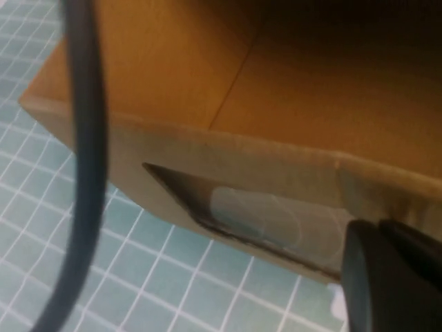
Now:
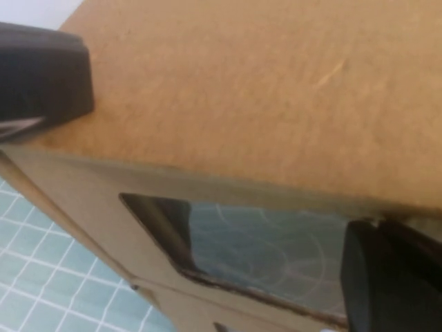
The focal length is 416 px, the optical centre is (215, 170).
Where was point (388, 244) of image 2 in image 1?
on the gripper
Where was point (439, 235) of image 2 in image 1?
on the gripper
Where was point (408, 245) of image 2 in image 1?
on the gripper
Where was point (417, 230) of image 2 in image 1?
on the gripper
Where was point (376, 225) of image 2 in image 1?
on the gripper
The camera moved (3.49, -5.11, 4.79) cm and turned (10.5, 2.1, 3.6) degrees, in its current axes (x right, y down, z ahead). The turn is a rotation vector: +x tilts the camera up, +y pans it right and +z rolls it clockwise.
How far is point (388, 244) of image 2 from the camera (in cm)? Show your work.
Same point in image 1: it moves with the camera, so can't triangulate
Depth by eye ≈ 9.0 cm
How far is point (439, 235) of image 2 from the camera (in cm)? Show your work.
Same point in image 1: it moves with the camera, so can't triangulate
Depth by eye ≈ 9.8 cm
